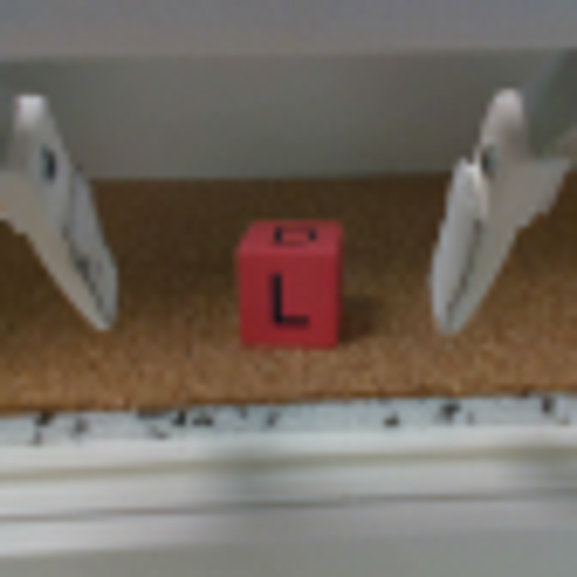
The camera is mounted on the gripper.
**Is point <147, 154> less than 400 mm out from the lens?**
No

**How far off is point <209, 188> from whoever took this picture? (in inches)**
18.5 in

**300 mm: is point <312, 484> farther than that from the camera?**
No

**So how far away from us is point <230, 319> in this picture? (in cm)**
27.5 cm

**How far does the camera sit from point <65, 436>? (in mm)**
223 mm

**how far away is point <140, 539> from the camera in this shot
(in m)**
0.186 m

